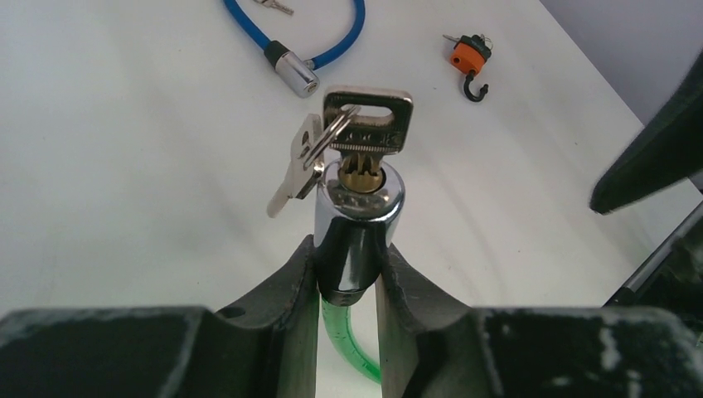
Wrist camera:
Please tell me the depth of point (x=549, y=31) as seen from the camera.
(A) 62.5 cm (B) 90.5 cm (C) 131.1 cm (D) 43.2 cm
A
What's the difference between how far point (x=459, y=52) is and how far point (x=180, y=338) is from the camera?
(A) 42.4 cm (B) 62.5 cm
A
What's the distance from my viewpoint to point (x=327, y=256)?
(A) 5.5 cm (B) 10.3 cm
B
